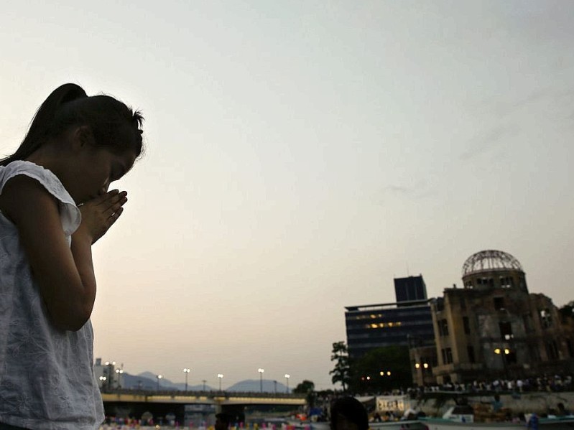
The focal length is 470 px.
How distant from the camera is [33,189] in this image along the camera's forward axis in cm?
142

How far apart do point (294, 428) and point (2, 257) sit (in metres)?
38.3

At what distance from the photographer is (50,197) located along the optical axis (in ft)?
4.74

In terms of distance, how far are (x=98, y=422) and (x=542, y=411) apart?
4713cm

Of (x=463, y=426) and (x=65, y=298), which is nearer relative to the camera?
(x=65, y=298)

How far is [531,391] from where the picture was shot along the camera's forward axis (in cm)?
4234

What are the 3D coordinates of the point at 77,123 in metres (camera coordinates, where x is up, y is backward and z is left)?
(0.34, -1.70, 0.76)

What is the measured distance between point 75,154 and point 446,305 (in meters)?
67.8

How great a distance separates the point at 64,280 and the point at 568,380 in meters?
52.7

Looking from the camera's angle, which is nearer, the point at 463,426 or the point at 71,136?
the point at 71,136

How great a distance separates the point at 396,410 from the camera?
186 ft

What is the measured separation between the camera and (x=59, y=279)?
1.40 metres

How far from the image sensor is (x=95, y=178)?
1692 millimetres

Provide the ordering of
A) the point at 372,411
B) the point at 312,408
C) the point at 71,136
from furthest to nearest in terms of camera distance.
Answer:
the point at 312,408
the point at 372,411
the point at 71,136

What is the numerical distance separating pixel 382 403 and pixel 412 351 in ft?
59.9

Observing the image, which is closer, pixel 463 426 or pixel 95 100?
pixel 95 100

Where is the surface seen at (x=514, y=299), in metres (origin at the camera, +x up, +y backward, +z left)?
(-11.65, -64.11, -31.30)

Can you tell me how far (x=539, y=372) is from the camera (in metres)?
57.8

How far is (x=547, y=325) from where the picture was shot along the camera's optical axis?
2410 inches

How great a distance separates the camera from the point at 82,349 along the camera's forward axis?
4.99 feet

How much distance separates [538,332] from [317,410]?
3096 centimetres

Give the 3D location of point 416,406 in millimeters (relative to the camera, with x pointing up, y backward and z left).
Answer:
(-20361, -49537, -13730)

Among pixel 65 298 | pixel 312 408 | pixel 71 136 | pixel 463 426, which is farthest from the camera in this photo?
pixel 312 408
